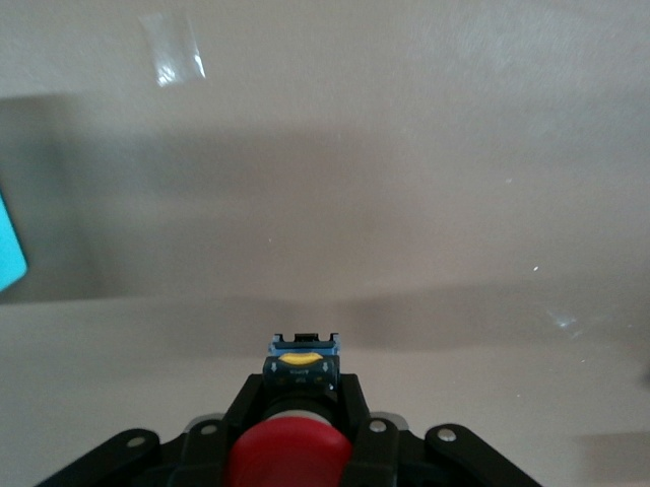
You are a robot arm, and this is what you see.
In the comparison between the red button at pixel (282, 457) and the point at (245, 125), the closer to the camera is the red button at pixel (282, 457).
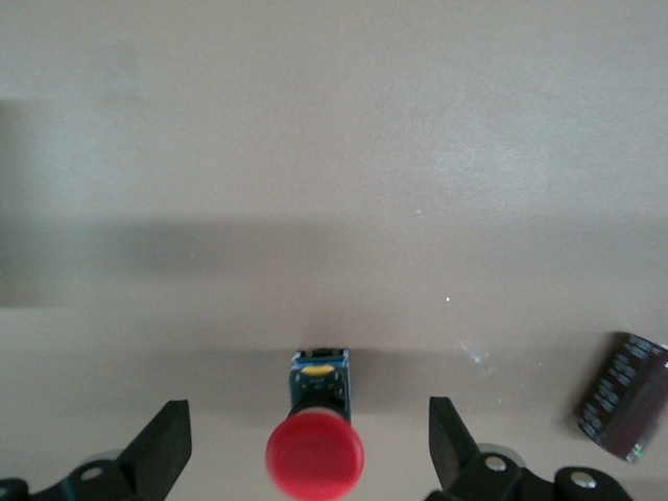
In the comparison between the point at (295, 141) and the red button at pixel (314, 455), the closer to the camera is the red button at pixel (314, 455).
